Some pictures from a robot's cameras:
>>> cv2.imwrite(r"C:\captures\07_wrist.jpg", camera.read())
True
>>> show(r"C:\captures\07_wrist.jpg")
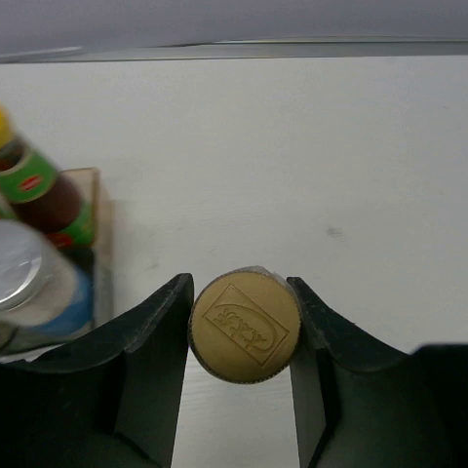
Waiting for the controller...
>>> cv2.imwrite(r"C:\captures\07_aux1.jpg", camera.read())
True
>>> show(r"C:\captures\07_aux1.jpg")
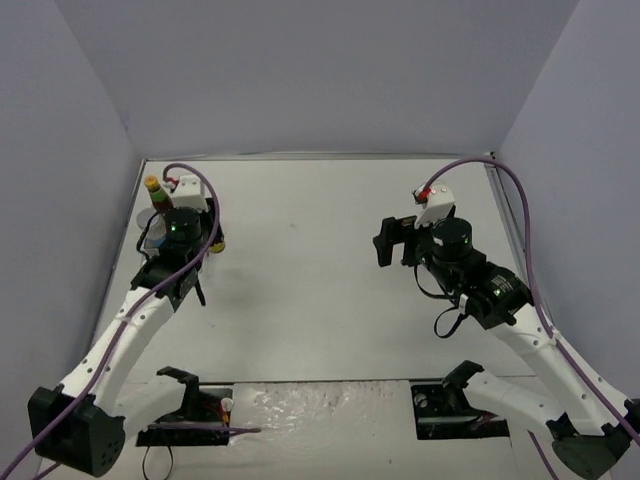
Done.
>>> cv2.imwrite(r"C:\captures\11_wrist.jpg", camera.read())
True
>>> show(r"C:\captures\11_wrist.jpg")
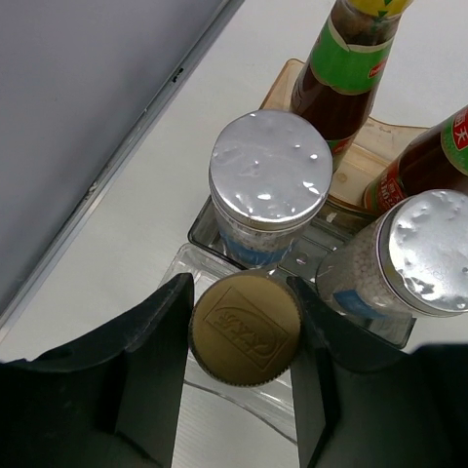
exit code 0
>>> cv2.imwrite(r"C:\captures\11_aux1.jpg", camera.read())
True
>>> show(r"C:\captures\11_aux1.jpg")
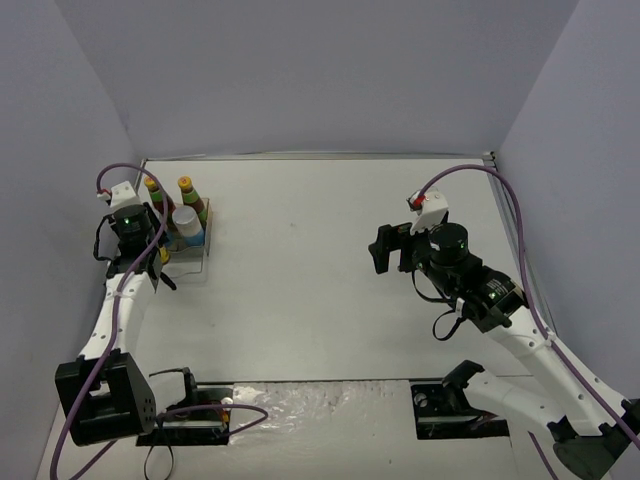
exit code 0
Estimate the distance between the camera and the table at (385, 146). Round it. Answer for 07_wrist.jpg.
The camera is 46 cm from the table at (385, 146).
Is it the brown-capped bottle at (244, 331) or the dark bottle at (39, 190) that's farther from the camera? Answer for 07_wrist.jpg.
That would be the dark bottle.
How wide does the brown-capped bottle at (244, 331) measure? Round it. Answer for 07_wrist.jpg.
About 3 cm across.
